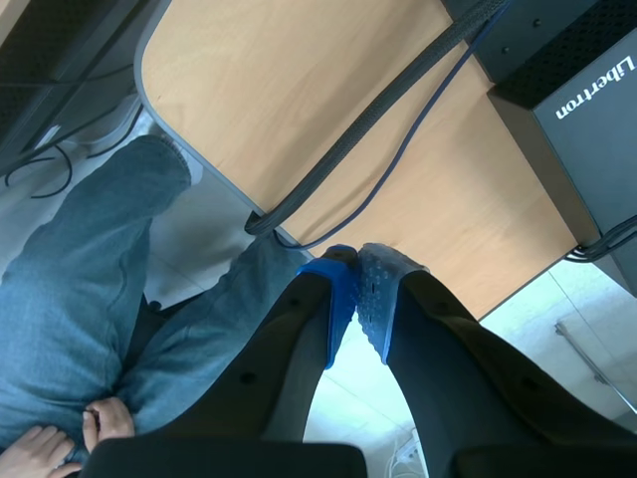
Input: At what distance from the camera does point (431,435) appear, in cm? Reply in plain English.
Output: Point (431,435) is at a depth of 9.0cm.
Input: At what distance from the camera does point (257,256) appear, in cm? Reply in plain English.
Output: Point (257,256) is at a depth of 100.5cm.
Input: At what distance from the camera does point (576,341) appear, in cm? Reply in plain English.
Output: Point (576,341) is at a depth of 167.3cm.
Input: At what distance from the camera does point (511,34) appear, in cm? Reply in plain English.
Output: Point (511,34) is at a depth of 32.1cm.
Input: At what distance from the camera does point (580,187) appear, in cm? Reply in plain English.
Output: Point (580,187) is at a depth of 32.8cm.
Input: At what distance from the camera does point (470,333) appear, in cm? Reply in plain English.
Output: Point (470,333) is at a depth of 7.9cm.
